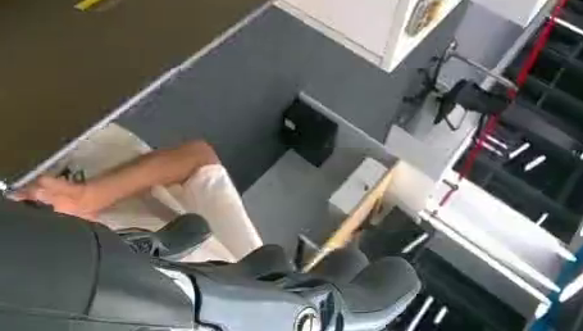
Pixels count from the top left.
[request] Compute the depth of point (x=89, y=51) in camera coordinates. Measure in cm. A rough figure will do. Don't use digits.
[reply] Forty centimetres
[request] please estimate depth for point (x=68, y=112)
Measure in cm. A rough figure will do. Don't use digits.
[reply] Thirty-five centimetres
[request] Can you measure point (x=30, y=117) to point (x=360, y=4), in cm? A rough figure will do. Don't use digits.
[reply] Fifty-three centimetres
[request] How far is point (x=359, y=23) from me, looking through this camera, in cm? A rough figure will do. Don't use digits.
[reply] Seventy-nine centimetres
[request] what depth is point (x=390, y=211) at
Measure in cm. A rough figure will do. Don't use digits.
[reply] Three hundred forty-four centimetres
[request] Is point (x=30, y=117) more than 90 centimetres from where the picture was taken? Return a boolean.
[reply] False
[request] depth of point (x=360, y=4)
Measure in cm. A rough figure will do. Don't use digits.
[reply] Seventy-six centimetres
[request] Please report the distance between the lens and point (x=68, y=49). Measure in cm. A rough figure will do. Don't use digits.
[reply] Forty-one centimetres
